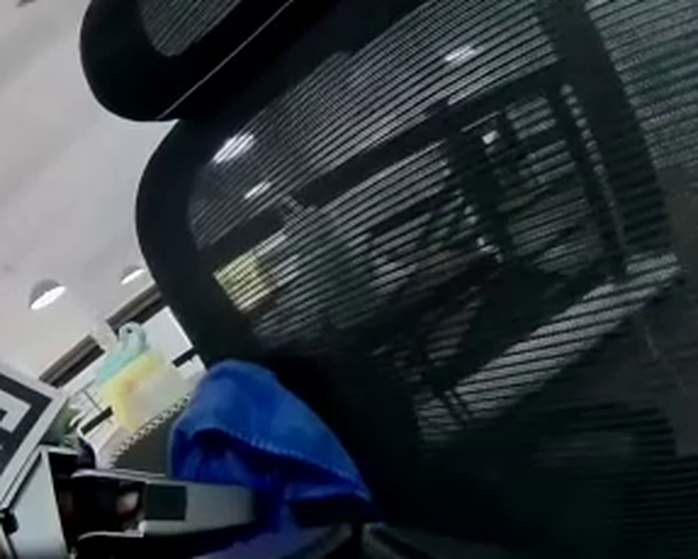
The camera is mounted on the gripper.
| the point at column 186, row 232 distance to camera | 27.1 centimeters |
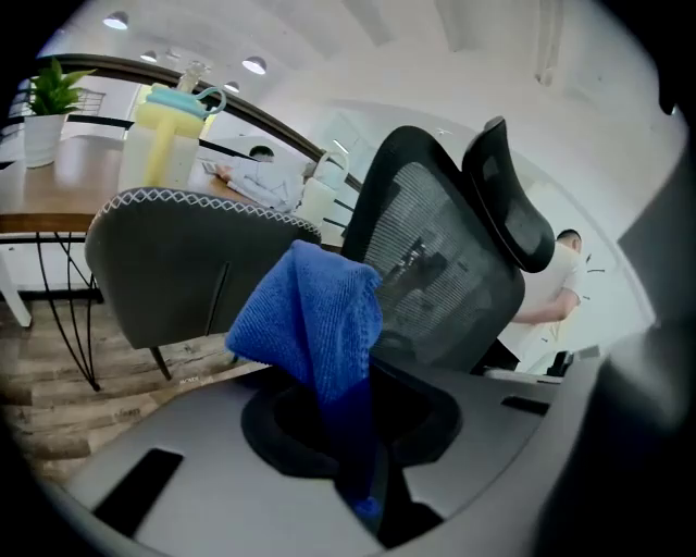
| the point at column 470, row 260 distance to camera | 25.7 centimeters |
